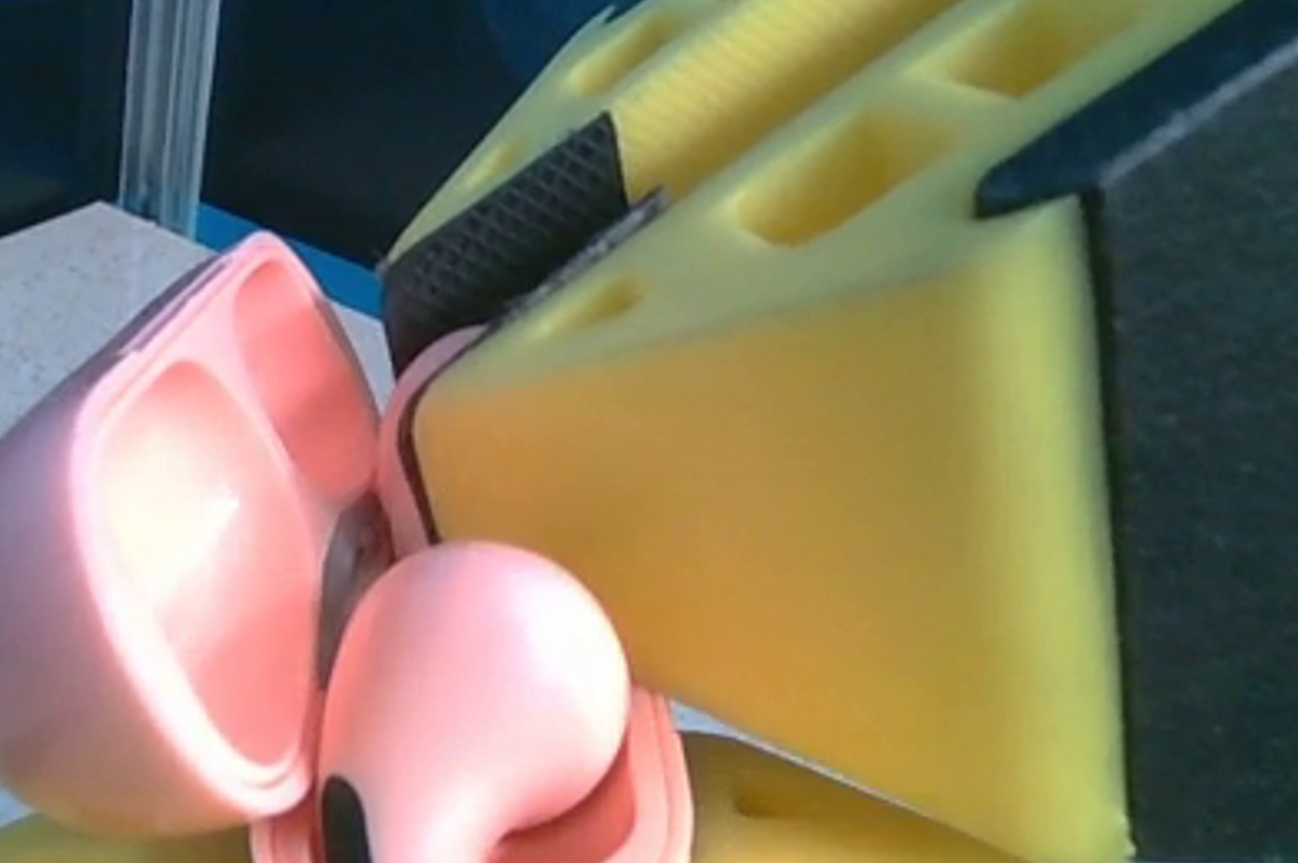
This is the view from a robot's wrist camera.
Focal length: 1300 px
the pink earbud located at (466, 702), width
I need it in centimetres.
1.4 centimetres
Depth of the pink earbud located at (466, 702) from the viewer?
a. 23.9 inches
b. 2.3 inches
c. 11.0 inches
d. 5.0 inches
b
